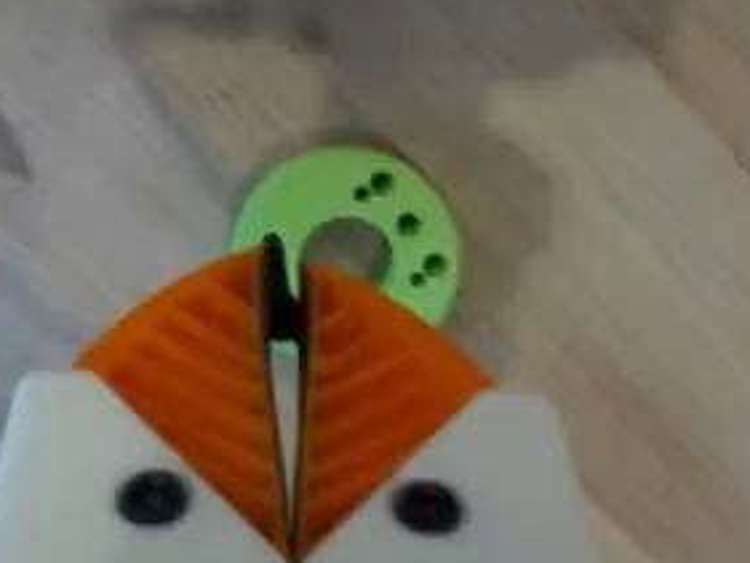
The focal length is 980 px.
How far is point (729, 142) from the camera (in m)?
0.39
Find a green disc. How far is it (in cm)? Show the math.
Pixel: (332, 185)
Opposite edges: (251, 190), (460, 254)
Span in the image = √((460 − 251)² + (254 − 190)²) = 219 px
True span ≈ 8.4 cm
Distance = focal length × true span / span in the image = 980 × 8.4 / 219 = 37.6 cm
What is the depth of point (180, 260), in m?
0.40
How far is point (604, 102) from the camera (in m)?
0.38
